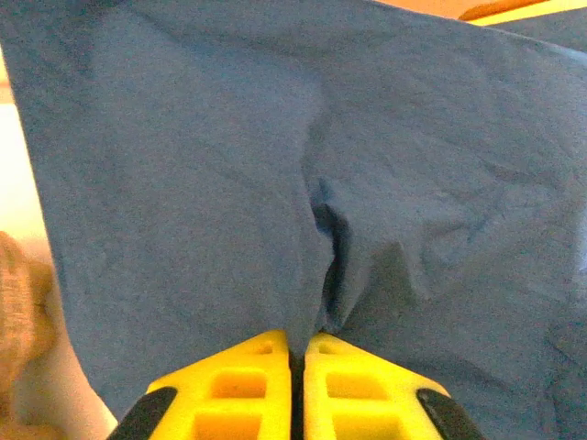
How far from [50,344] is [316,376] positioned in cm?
24.9

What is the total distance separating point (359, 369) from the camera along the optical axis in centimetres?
7.1

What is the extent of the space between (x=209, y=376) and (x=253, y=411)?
0.045ft

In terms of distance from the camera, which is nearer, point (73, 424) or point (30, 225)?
point (73, 424)

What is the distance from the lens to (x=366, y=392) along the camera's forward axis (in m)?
0.073

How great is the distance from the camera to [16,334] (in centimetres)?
20.2

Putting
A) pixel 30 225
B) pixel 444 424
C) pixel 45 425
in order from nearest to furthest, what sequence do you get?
pixel 444 424
pixel 45 425
pixel 30 225

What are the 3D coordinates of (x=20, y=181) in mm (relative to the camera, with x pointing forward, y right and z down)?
(283, -215, -30)

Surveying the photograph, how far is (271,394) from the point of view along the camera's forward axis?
62 mm

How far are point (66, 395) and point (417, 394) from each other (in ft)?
0.858

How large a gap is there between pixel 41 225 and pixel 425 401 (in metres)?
0.299

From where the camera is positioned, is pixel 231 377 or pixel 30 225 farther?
pixel 30 225

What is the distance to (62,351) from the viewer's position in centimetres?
24.7

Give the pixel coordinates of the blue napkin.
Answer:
(229, 164)

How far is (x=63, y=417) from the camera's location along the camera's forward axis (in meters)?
0.235

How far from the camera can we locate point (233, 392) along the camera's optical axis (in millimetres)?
73

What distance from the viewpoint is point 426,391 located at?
0.206ft

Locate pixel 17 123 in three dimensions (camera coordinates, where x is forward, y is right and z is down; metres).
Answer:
(0.295, -0.226, -0.080)
